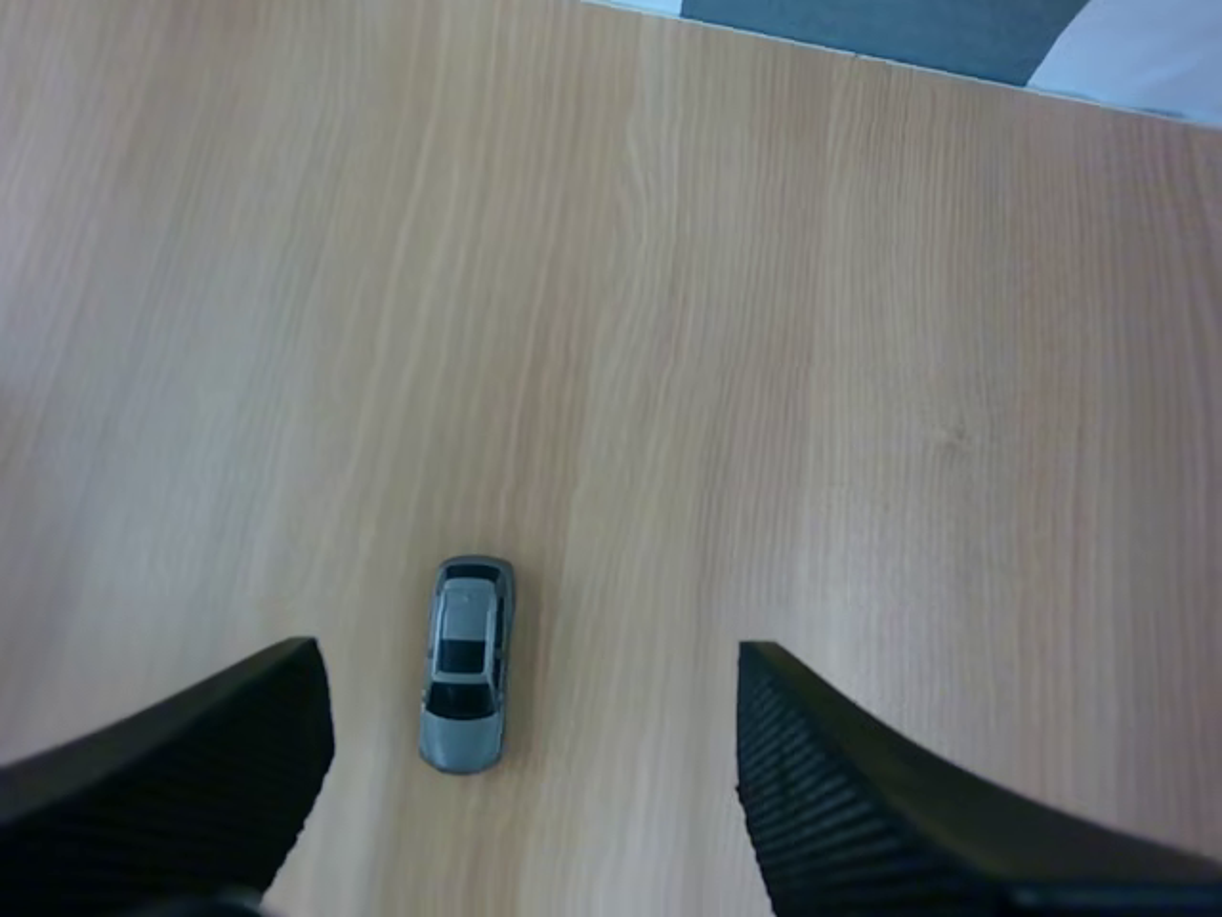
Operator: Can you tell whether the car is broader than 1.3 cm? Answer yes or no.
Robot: Yes
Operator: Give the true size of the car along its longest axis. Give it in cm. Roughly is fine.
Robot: About 7 cm
